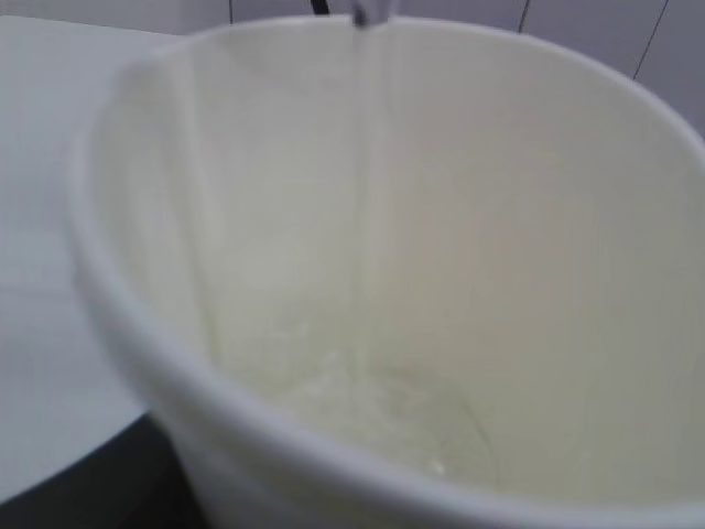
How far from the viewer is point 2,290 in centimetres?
31.5

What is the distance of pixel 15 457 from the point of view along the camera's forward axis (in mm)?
241

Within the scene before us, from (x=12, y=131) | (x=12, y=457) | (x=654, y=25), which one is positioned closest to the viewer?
(x=12, y=457)

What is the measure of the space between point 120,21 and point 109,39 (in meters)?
0.059

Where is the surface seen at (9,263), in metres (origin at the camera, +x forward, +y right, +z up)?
(0.333, -0.209, -0.011)

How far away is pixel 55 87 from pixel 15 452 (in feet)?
1.275

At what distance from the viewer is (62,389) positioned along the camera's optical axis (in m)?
0.270

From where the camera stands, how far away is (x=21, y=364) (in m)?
0.279

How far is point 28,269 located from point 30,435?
0.116 meters

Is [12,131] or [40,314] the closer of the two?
[40,314]

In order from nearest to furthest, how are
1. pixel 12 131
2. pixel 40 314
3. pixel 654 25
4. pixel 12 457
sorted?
pixel 12 457, pixel 40 314, pixel 12 131, pixel 654 25

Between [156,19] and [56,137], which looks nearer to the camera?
[56,137]

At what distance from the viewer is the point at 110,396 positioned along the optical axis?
0.269 metres

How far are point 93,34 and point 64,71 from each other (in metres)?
0.110

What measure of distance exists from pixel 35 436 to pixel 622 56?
2.418ft

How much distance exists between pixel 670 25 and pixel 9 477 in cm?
77.4

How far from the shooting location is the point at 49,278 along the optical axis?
0.324m

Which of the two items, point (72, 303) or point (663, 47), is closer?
point (72, 303)

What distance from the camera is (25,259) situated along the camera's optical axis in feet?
1.106

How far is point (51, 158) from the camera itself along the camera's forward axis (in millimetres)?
427

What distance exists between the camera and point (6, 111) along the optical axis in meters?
0.475

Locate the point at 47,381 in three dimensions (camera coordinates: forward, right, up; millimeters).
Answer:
(272, -152, -67)

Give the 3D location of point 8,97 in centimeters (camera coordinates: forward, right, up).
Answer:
(49.5, -31.2, 13.5)
